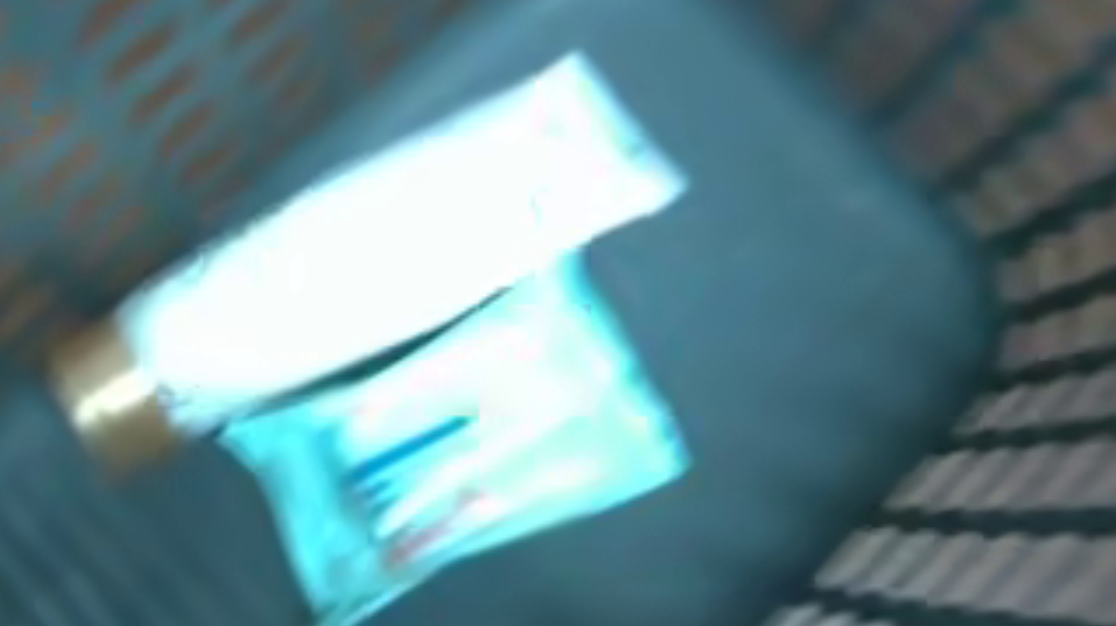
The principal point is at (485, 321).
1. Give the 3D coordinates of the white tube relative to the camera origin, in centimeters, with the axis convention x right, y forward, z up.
(1.9, 40.3, 5.3)
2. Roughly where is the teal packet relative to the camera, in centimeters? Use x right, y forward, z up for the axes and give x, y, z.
(0.7, 37.7, -3.7)
